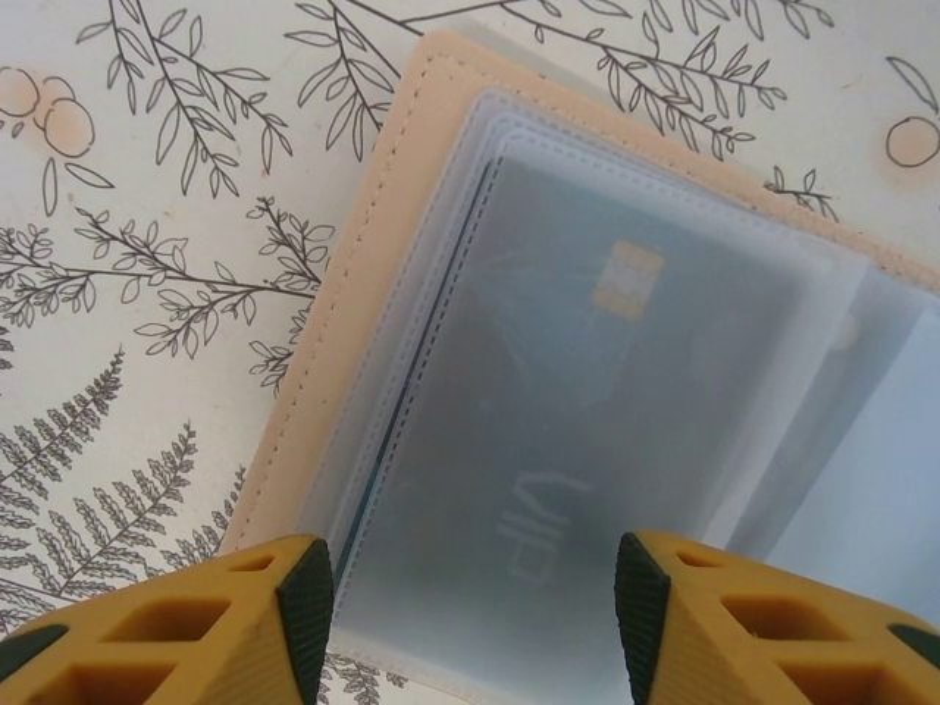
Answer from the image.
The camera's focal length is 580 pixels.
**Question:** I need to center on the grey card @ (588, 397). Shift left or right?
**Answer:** right

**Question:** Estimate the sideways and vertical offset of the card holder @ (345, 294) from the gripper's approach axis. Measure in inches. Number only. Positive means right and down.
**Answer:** -0.9, -1.4

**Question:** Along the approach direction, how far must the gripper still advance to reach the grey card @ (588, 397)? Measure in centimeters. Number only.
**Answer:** 1.6

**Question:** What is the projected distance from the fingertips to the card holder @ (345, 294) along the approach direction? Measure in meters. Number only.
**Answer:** 0.026

